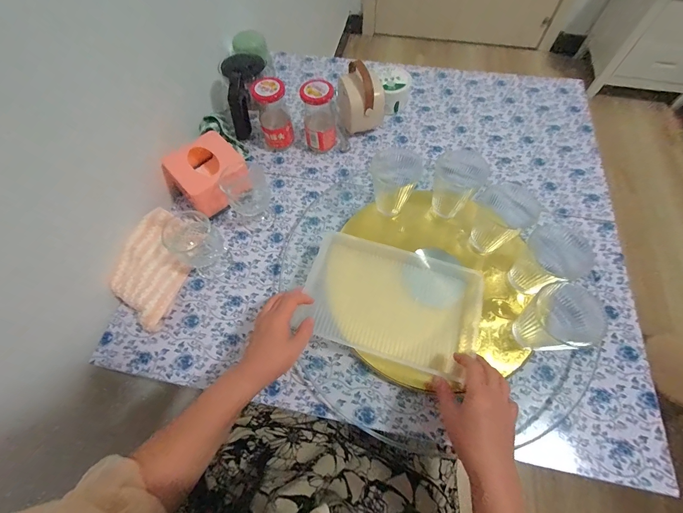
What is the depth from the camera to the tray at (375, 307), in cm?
44.6
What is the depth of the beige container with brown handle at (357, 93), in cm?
60.7
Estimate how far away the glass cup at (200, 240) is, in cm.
48.1
